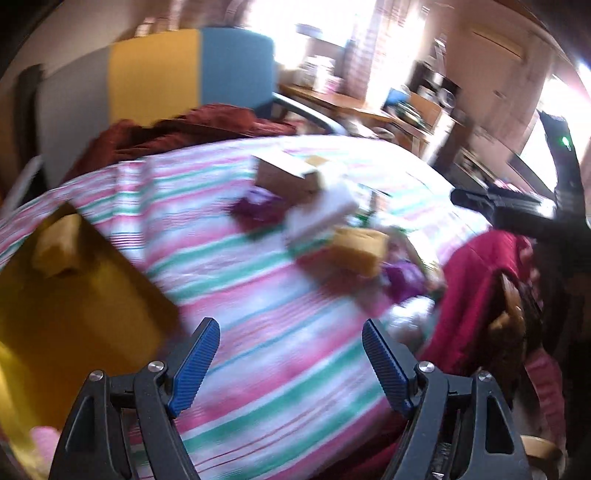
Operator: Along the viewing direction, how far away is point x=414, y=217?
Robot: The depth is 39cm.
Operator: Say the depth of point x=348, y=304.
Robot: Around 24cm.
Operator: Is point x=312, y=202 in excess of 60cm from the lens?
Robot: No.
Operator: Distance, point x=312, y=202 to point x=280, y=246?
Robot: ~7cm
